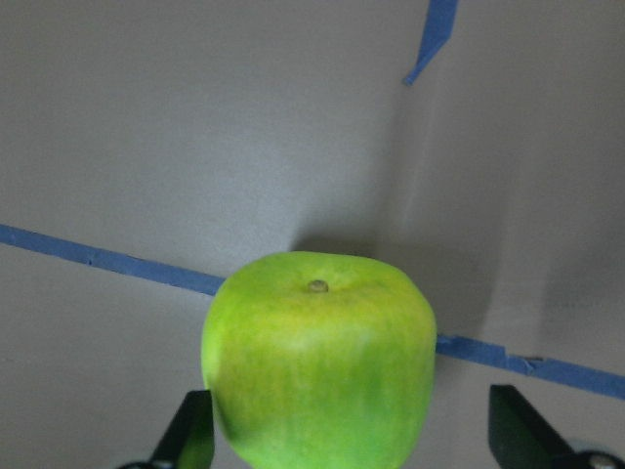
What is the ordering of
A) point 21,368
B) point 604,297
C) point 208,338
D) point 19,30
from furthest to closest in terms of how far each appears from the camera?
point 21,368 → point 19,30 → point 604,297 → point 208,338

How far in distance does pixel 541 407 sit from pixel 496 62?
13.8 centimetres

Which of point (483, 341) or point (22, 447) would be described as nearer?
point (483, 341)

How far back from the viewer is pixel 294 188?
189mm

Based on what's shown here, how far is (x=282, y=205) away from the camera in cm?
19.2

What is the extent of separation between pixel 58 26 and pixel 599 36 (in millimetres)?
214

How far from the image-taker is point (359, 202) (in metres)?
0.18

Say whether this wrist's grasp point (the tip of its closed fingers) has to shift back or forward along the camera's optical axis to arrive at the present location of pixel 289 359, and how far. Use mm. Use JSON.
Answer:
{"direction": "back", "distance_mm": 27}

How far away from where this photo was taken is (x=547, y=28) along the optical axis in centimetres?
15.5

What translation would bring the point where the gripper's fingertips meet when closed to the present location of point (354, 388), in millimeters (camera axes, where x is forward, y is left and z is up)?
(-26, 0, 12)

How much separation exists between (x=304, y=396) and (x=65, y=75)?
0.570ft

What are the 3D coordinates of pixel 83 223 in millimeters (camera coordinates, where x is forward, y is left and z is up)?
(217, 110, 5)

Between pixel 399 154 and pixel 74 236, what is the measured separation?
159 millimetres

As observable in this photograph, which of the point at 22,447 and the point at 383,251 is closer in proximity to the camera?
the point at 383,251

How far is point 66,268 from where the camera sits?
0.23 m

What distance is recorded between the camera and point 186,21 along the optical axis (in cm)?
18.4

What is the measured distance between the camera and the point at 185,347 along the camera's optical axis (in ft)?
0.72

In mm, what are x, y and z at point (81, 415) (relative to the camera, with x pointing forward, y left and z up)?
(246, 127, -98)

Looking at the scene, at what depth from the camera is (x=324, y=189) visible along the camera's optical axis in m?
0.19

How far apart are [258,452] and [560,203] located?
0.14 metres

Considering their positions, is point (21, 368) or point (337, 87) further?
point (21, 368)

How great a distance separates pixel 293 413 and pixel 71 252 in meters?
0.15

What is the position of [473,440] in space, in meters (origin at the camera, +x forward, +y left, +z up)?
(0.196, -0.069, -0.089)

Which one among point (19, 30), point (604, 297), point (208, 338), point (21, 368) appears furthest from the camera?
point (21, 368)

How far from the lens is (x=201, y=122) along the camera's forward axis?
0.19 metres

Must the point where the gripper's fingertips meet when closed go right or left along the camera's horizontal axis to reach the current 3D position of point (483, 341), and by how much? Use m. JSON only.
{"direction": "right", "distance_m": 0.057}

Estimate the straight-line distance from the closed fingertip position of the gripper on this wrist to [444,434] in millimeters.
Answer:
66
